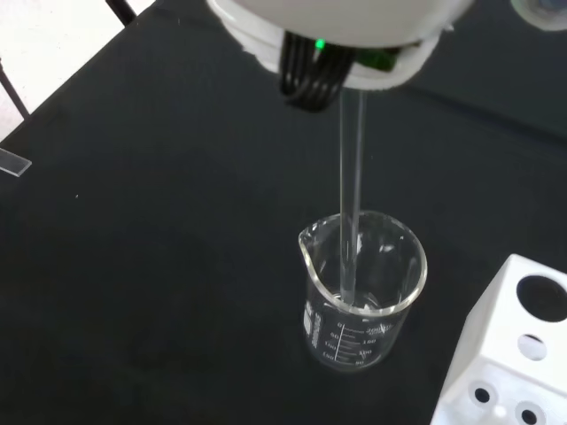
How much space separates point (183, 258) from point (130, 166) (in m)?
0.109

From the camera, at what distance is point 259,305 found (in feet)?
1.301

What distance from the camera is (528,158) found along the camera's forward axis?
0.486m

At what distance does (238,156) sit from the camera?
1.582 ft

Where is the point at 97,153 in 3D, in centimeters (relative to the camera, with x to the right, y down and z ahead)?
(-16.7, -5.3, 48.1)

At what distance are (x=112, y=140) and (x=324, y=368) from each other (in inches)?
10.98

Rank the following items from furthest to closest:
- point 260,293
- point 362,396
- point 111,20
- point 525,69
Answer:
point 111,20
point 525,69
point 260,293
point 362,396

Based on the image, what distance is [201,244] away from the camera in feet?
1.400

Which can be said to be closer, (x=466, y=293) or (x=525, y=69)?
(x=466, y=293)

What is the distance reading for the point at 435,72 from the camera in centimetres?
55.3

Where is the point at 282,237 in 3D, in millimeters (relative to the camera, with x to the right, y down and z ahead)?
(-3, 20, 432)

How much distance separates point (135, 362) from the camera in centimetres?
37.0

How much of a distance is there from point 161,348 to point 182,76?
0.937ft

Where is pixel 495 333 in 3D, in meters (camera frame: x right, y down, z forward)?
(0.112, 0.064, 0.292)

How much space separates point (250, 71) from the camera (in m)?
0.550

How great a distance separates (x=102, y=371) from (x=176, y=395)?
5.4 centimetres

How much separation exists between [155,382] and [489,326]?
21.4 centimetres

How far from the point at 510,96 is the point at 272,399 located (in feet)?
1.224

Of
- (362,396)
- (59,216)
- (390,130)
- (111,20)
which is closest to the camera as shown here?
(362,396)

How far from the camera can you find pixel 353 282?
0.372 meters

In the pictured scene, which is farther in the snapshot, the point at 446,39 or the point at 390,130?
the point at 446,39

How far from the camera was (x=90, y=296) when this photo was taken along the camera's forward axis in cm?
39.9

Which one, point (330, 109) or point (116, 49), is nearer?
point (330, 109)
